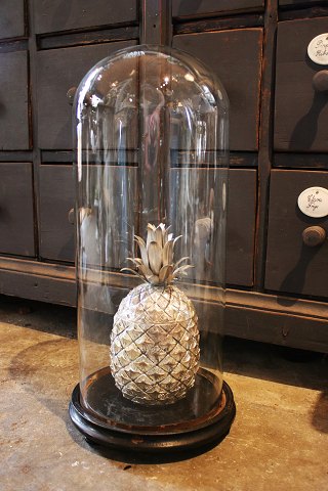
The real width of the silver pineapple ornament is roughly 11.8 cm.
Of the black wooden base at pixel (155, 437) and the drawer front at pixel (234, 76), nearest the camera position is the black wooden base.
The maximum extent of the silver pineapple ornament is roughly 25.3 cm.
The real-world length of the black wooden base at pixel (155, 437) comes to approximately 20.0 cm.
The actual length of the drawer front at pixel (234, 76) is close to 19.6 cm.
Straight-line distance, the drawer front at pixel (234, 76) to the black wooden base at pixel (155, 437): 57.5 cm.
